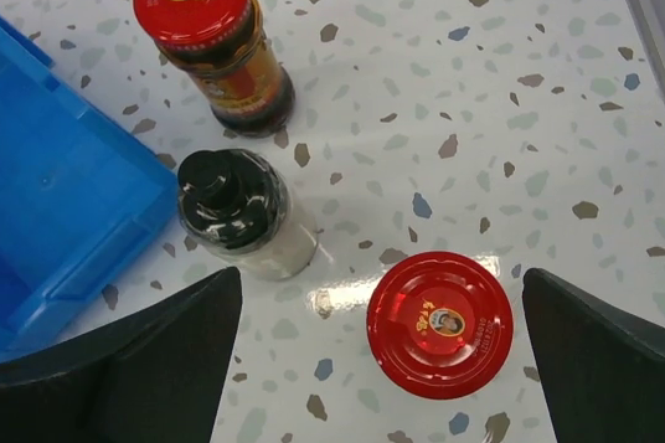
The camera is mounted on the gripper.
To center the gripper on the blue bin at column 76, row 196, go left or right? Left
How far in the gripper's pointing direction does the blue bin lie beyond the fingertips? 17.9 cm
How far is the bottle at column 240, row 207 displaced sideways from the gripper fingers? Left by 7.5 cm
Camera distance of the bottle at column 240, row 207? 25.6 cm
